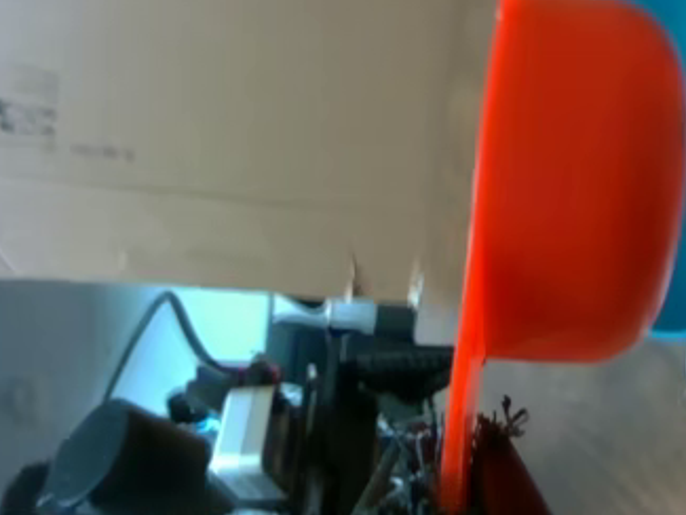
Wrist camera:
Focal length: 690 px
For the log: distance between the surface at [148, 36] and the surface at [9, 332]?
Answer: around 3.736 metres
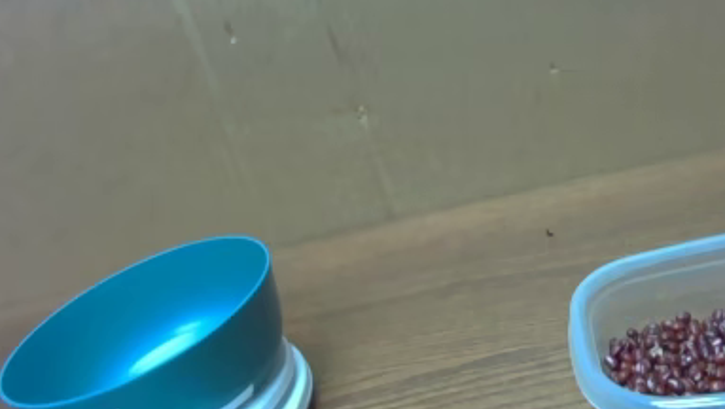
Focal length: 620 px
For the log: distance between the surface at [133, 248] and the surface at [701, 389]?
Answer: around 0.648 metres
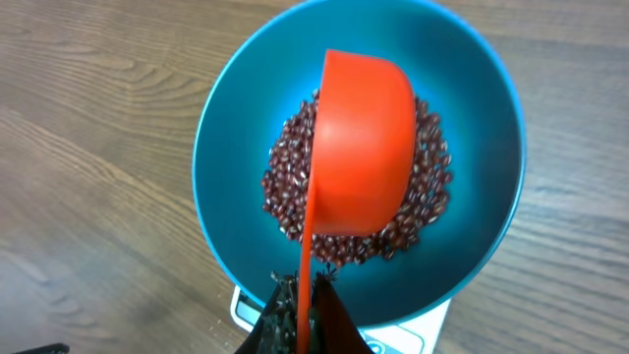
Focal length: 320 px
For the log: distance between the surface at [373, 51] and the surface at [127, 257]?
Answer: around 0.322 metres
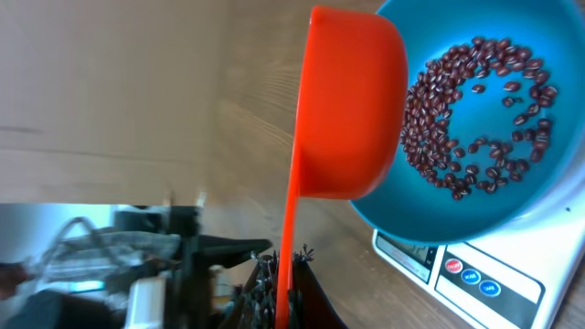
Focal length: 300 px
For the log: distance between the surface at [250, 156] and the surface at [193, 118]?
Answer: around 0.333 metres
